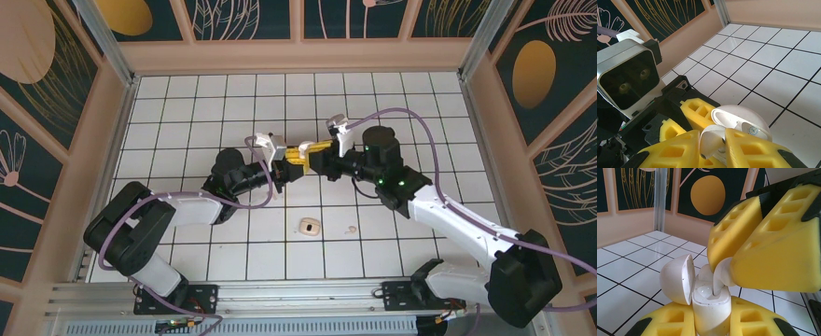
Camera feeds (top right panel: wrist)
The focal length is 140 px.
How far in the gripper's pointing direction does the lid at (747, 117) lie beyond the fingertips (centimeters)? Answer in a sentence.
Ignoring sideways offset, the lid at (747, 117) is ahead of the fingertips along the approach axis by 0.8 centimeters.

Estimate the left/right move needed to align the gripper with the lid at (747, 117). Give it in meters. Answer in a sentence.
Centering the tool tip on the lid at (747, 117) calls for a sideways translation of 0.025 meters to the right.

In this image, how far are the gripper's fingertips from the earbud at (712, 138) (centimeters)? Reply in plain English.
Straight-line range from the fingertips to the earbud at (712, 138): 0.3 centimeters.

